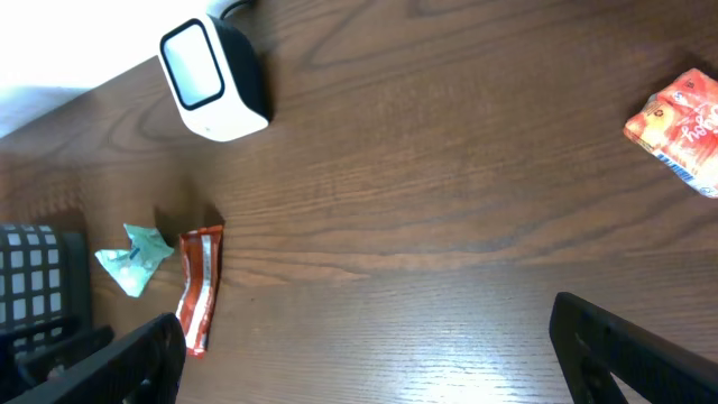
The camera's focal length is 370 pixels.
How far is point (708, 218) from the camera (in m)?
0.254
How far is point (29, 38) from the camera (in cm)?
46.3
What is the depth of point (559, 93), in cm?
29.8
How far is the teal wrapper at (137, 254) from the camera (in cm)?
52.4
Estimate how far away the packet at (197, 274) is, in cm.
49.8
